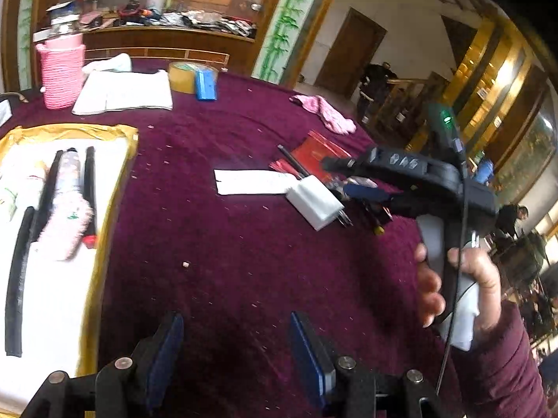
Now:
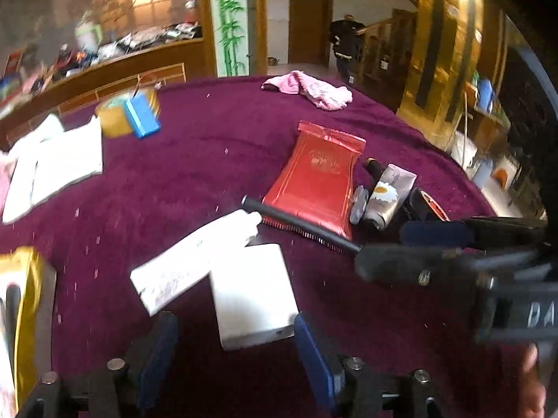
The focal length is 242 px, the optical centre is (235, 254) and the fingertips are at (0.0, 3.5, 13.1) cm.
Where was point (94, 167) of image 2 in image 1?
[165, 105]
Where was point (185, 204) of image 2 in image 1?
[231, 148]
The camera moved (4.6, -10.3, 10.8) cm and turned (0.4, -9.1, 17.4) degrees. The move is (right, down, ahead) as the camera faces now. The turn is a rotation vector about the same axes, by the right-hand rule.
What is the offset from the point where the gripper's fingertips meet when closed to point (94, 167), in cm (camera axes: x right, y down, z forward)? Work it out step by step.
In image 1: (165, 105)
Lens distortion: large, but it mostly cancels out here
With the camera's turn undone = (165, 105) rotated by (-0.4, 9.1, -17.4) degrees = (166, 135)
Shift in x = 166 − 94 = 72 px
Pixels from centre = 166 − 235 = -69 px
Depth = (focal length × move right − pixels from centre × move ahead) ÷ shift = (242 × 4.6 − (-69) × 10.8) ÷ 72 = (1113.2 − (-745.2)) ÷ 72 = 1858.4 ÷ 72 = 25.8 cm
Right of the camera ≈ -18.0 cm
Down from the camera ≈ -11.1 cm
From the fingertips = (right, down, depth) − fingertips = (-18.0, -11.1, 25.8) − (0.0, 3.5, 13.1) = (-18.0, -14.6, 12.7) cm
If I closed now, would that point be between the fingertips? no
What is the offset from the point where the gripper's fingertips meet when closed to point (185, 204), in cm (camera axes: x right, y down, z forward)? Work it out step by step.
In image 1: (231, 148)
Lens distortion: too large to triangulate
Estimated depth ≈ 21.6 cm
Right of the camera ≈ -4.6 cm
Down from the camera ≈ -4.6 cm
From the fingertips = (right, down, depth) − fingertips = (-4.6, -4.6, 21.6) − (0.0, 3.5, 13.1) = (-4.6, -8.1, 8.5) cm
If I closed now, would that point be between the fingertips? no
